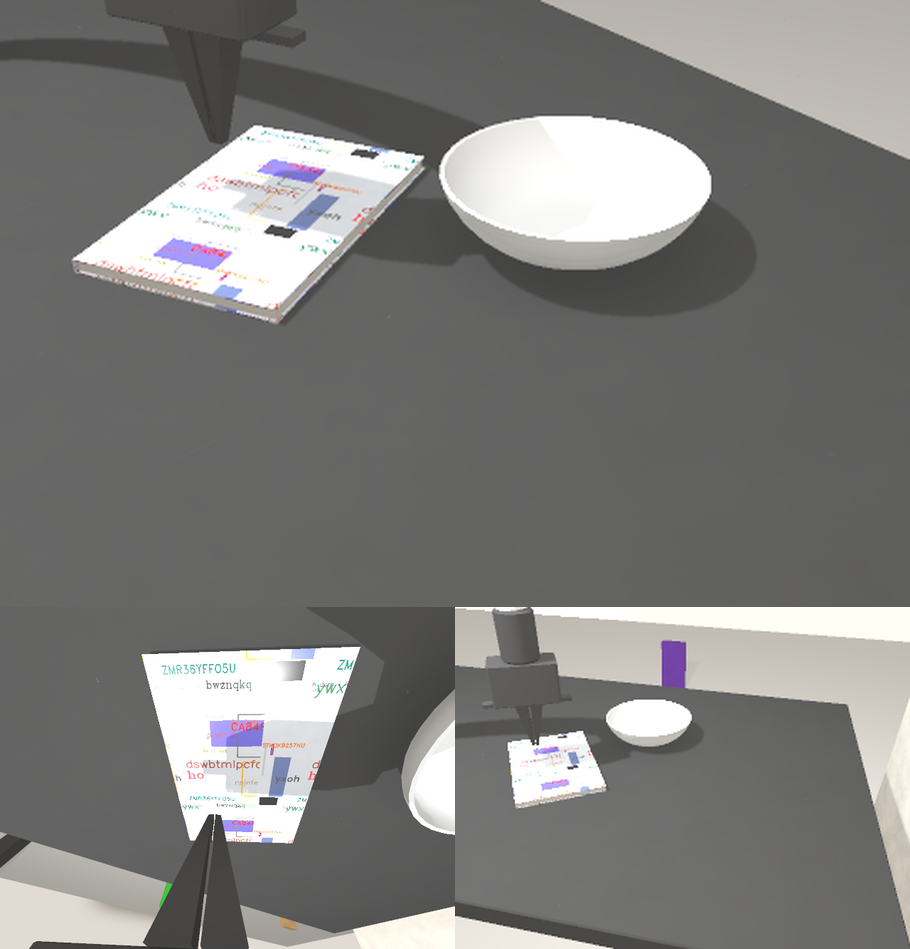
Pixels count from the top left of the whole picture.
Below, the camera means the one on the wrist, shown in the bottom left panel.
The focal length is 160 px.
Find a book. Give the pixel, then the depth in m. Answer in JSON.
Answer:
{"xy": [248, 732], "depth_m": 0.125}

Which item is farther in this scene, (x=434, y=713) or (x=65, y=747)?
(x=65, y=747)

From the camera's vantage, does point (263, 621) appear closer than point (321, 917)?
Yes

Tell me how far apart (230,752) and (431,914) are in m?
0.669

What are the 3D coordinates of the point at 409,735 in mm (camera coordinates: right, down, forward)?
(148, -34, 130)

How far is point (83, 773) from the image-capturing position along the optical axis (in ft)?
0.549

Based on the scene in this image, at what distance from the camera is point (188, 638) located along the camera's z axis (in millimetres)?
102

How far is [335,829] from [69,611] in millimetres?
301

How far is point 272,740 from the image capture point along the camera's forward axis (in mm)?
128

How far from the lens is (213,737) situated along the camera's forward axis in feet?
0.422

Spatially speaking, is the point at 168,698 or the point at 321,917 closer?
the point at 168,698

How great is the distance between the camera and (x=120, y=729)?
0.139 meters

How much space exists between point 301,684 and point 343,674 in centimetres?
2.6

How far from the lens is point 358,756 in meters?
0.142

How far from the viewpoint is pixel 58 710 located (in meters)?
0.131

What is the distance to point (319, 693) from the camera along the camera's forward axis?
10.8 centimetres

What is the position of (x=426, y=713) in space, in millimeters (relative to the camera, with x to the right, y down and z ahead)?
(149, -48, 120)

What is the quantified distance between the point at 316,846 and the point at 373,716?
171 mm
